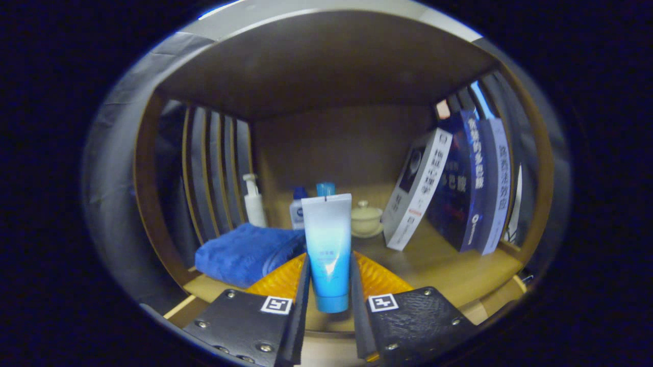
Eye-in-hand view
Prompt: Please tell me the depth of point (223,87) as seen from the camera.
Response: Its depth is about 287 millimetres.

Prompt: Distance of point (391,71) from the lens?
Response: Estimated at 274 millimetres.

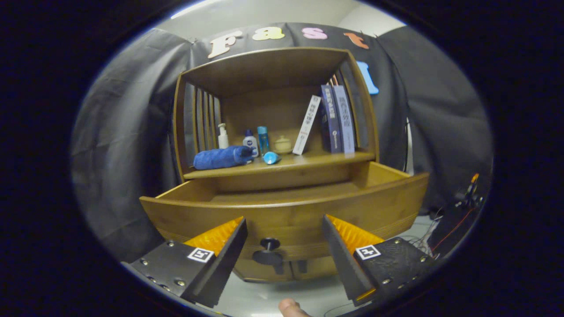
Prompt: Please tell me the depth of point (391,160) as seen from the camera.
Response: Its depth is about 713 millimetres.

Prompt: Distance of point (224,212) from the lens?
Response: Estimated at 153 millimetres.

